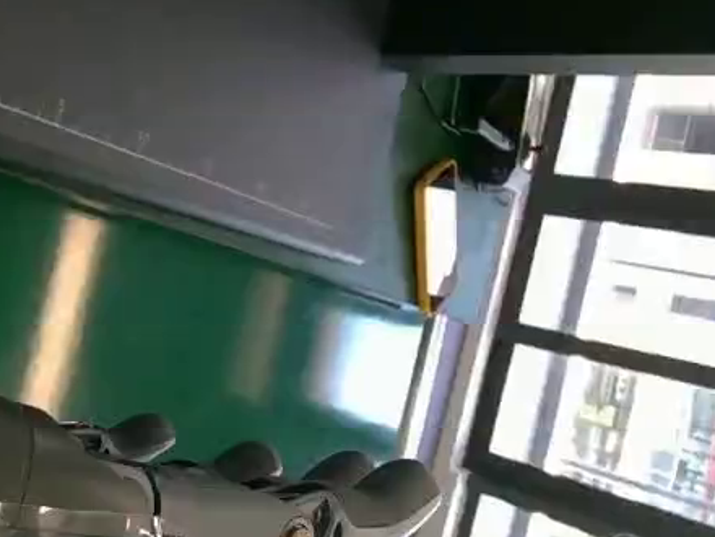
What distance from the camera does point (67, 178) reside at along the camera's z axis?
29.0 cm

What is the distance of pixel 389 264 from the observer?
608 millimetres

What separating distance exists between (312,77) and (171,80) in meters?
0.12

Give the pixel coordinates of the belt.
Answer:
[103, 290]

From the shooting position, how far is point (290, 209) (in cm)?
43.1

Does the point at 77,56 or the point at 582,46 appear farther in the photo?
the point at 582,46

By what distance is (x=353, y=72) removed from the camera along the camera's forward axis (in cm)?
47.0

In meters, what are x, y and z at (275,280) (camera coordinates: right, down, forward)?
(-0.058, 0.008, 0.483)

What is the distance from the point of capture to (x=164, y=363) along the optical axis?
0.40 m

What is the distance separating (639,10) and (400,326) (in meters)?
0.35

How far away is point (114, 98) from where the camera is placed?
11.55 inches

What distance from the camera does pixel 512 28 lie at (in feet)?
1.50

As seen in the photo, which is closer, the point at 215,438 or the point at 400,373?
the point at 215,438

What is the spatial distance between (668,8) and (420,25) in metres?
0.15

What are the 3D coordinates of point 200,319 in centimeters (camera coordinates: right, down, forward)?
(-9.6, 3.1, 42.1)

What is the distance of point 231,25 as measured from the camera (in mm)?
354

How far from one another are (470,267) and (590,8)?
372mm

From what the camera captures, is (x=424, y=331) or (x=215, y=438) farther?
(x=424, y=331)
